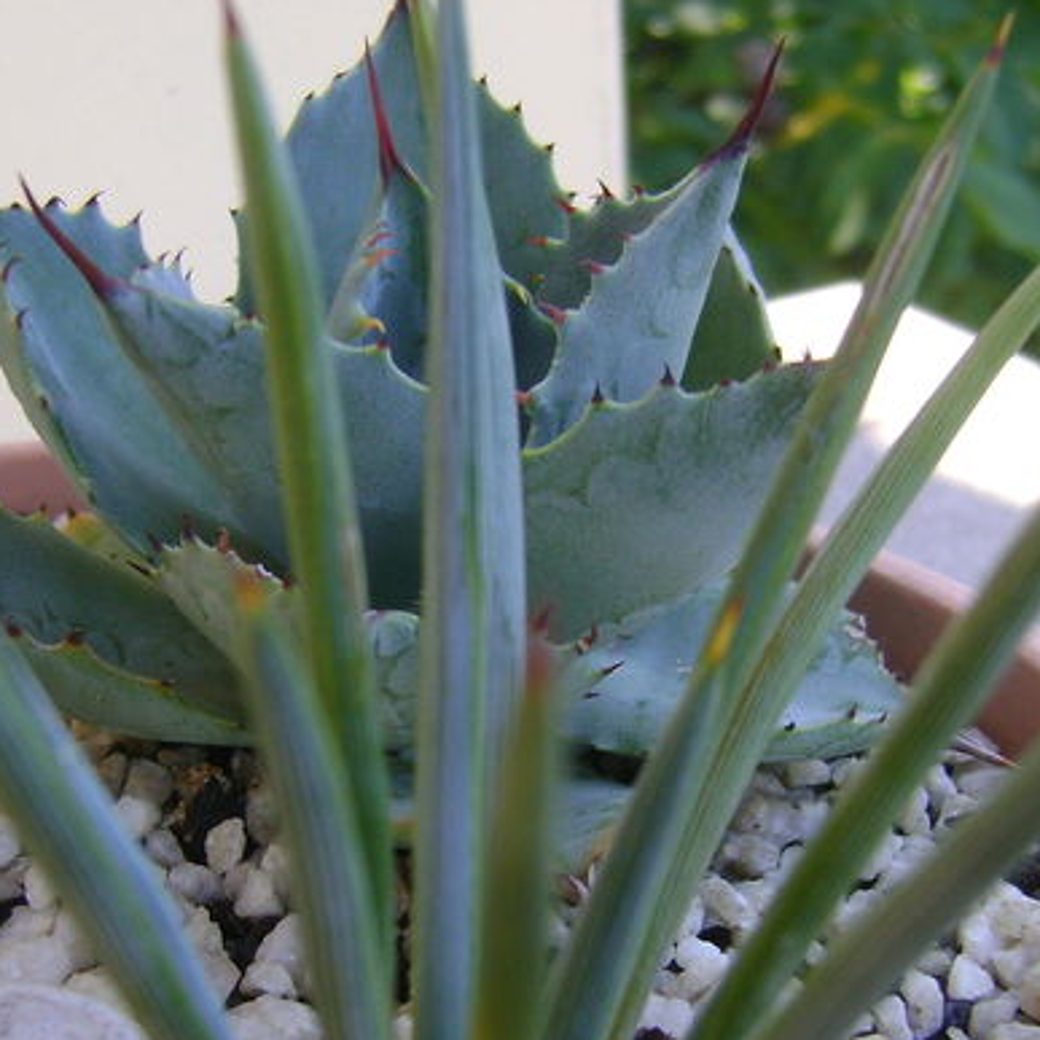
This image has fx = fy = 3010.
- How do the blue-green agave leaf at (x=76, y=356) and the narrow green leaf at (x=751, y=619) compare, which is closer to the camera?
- The narrow green leaf.
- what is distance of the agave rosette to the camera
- ~14.8 inches.
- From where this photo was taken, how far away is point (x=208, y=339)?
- ~14.8 inches.
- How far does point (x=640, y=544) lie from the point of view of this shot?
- ~15.6 inches.
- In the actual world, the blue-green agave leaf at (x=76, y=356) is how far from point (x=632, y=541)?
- ~3.3 inches.
